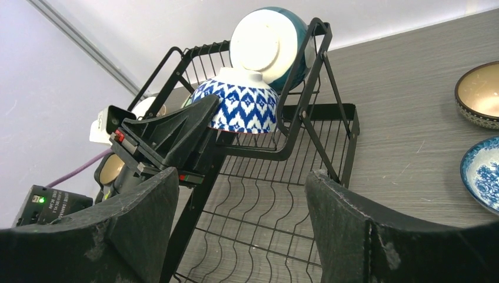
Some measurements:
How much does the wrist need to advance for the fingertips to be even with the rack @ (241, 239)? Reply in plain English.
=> 8.5cm from the fingertips.
